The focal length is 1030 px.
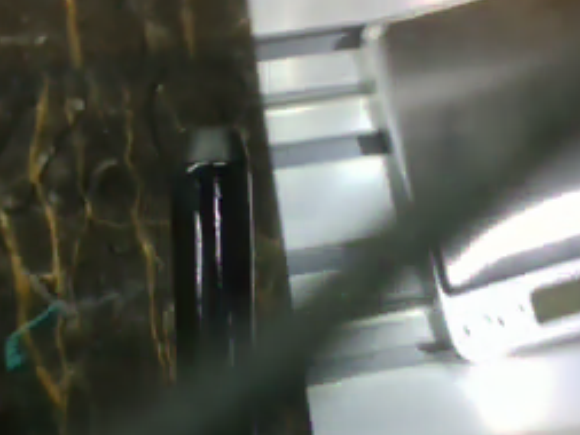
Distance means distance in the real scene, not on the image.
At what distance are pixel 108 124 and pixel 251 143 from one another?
0.051 metres

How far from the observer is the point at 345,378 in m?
0.374

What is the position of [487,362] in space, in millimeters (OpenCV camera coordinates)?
(72, 53, 379)

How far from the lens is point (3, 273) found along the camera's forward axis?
36.0 cm

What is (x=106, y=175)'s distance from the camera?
1.195 ft

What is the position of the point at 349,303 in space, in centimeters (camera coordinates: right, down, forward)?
(2.2, 3.1, 37.4)

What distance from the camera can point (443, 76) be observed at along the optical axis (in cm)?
36.7

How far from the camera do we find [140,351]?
0.364 meters

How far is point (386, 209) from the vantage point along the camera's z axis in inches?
14.77

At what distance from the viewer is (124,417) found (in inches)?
14.30

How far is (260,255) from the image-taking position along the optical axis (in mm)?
370

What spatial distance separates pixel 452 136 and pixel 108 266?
0.129 m

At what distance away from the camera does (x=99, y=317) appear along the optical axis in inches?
14.29

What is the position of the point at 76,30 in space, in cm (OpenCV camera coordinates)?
(-7.5, -6.6, 36.4)

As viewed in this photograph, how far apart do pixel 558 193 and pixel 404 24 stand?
0.264ft

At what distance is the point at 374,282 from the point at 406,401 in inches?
1.77

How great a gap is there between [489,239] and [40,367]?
6.49 inches
